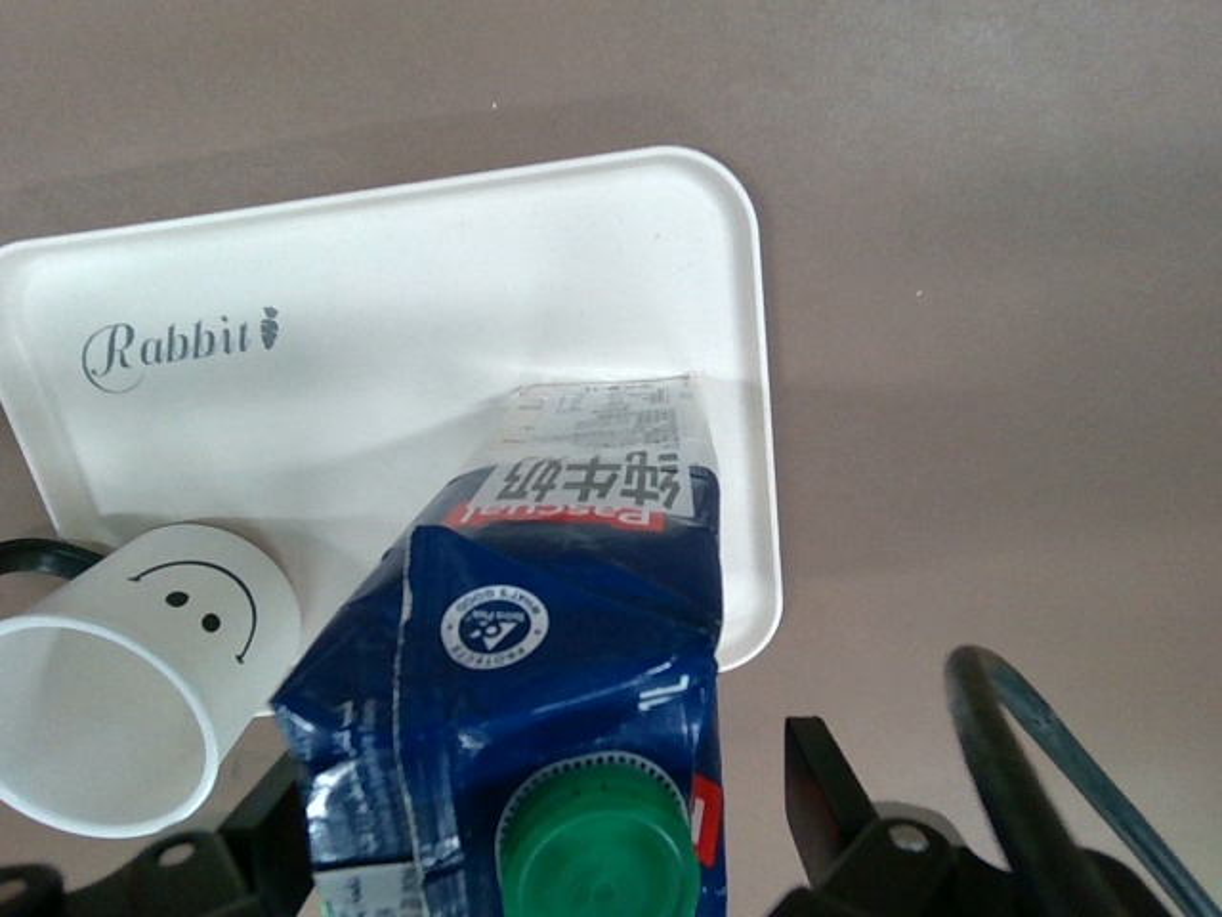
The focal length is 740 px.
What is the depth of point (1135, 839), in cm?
35.5
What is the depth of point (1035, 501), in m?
0.32
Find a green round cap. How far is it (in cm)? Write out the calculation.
Position in the image: (596, 845)
Endpoints: (503, 839), (690, 839)
Size in pixels = 690 - 503 = 187 px
True size: about 2.6 cm
Depth = focal length * true size / size in pixels = 740 * 2.6 / 187 = 10.3 cm
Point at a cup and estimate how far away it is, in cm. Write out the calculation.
Position in the image: (188, 621)
Endpoints: (149, 532), (149, 831)
Size in pixels = 831 - 532 = 299 px
True size: about 11.5 cm
Depth = focal length * true size / size in pixels = 740 * 11.5 / 299 = 28.5 cm
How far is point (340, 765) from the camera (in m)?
0.10
